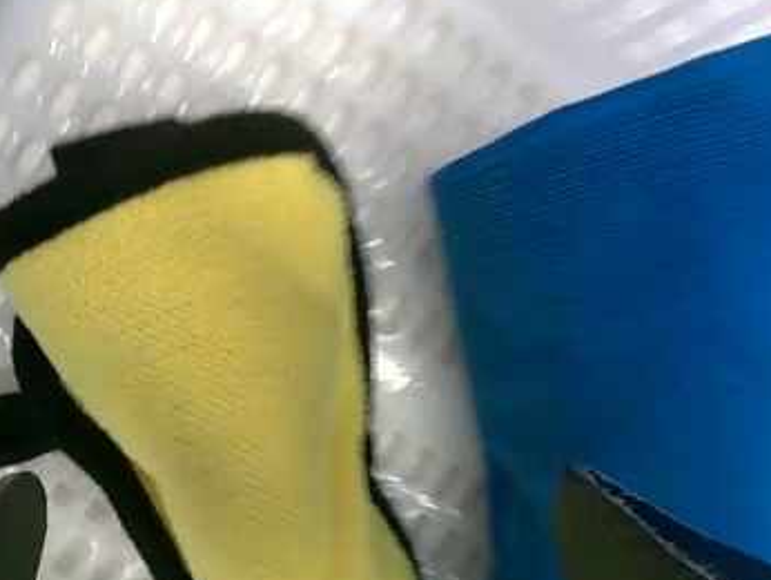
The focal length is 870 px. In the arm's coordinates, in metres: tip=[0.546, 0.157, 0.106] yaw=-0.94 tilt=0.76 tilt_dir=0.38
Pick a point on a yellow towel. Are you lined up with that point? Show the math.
Yellow towel: pixel (183, 273)
Where the gripper would land, going straight down: (273, 440)
Error right in the picture ≈ -0.017 m
Error up in the picture ≈ 0.034 m
Picture right, in the arm's axes = (cos(yaw), sin(yaw)) = (cos(-0.94), sin(-0.94)) = (0.590, -0.808)
Picture up, in the arm's axes = (-sin(yaw), cos(yaw)) = (0.808, 0.590)
Move = error right × picture right + error up × picture up = -0.017 × (0.590, -0.808) + 0.034 × (0.808, 0.590) = (0.017, 0.034) m
Target = tip + move = (0.546, 0.157) + (0.017, 0.034) = (0.563, 0.191) m
Distance to move = √(0.017² + 0.034²) = 0.038 m
Lined up (within 0.02 m)? 0.038 ≥ 0.02, so no
